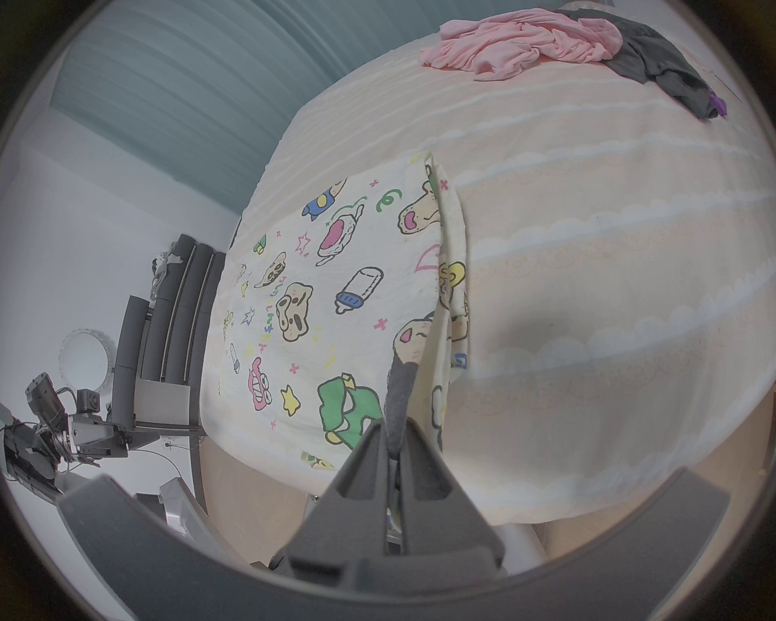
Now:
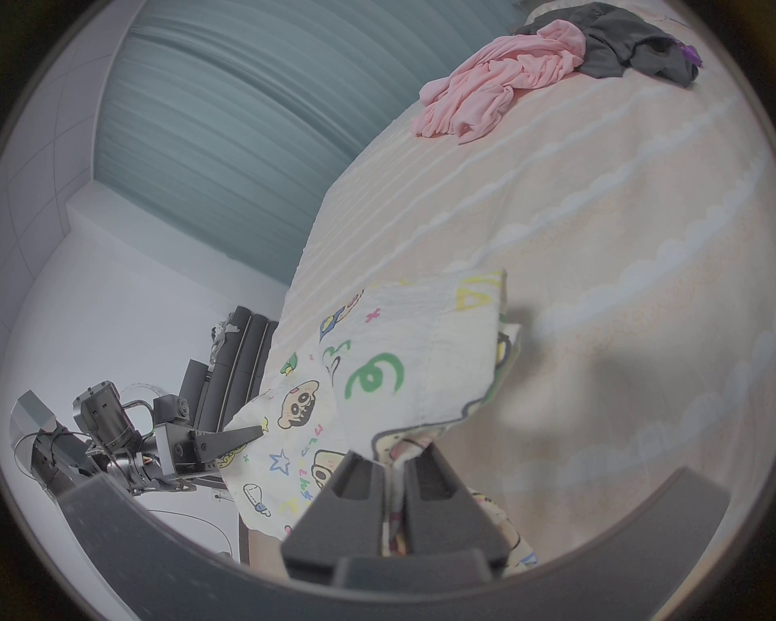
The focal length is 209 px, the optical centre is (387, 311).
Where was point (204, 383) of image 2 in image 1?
[145, 321]
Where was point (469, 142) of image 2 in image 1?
[486, 81]
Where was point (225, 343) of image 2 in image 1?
[167, 275]
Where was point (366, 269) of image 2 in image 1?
[357, 174]
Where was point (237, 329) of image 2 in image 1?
[179, 259]
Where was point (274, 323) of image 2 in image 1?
[221, 254]
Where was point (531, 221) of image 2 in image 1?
[547, 153]
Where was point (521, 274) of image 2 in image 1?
[538, 189]
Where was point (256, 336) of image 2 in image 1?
[200, 269]
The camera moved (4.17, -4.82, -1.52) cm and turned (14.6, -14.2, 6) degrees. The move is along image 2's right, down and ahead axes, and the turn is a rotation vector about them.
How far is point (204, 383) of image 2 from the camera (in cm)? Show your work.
In image 1: (145, 321)
Lens distortion: too large to triangulate
Estimated depth ≈ 129.8 cm
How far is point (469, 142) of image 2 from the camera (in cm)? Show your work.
In image 1: (486, 81)
Lens distortion: too large to triangulate
Estimated depth ≈ 24.4 cm
